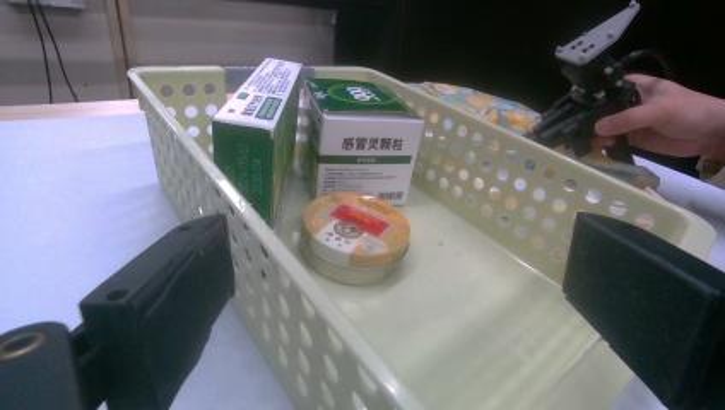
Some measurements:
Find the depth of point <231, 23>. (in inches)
56.9 inches
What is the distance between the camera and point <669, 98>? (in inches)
14.1 inches
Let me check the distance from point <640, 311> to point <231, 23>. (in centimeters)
165.7 centimeters
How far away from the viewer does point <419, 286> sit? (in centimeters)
23.3 centimeters
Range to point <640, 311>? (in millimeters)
72 millimeters
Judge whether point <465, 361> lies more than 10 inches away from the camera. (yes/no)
no
